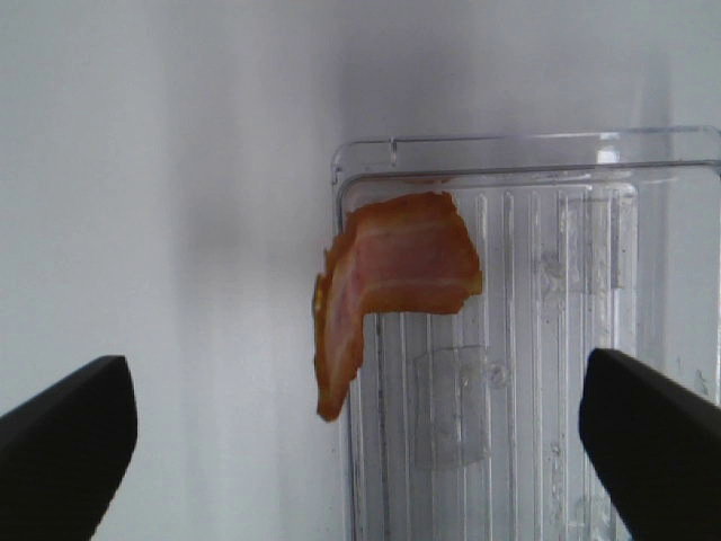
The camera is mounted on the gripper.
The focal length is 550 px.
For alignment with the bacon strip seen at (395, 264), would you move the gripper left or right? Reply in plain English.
For the bacon strip seen at (395, 264), it's right.
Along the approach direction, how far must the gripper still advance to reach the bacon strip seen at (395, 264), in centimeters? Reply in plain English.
Around 10.6 cm forward.
